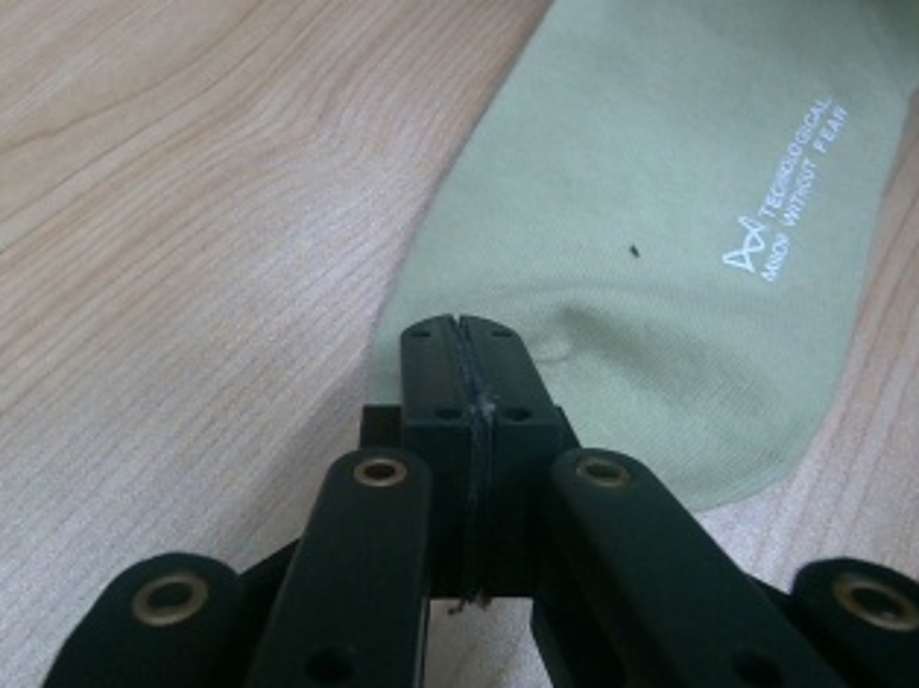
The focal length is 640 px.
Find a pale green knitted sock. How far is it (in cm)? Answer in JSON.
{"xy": [651, 221], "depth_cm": 12.3}
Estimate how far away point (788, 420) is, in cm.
11.4
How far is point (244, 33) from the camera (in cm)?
14.8
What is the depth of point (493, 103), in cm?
14.0
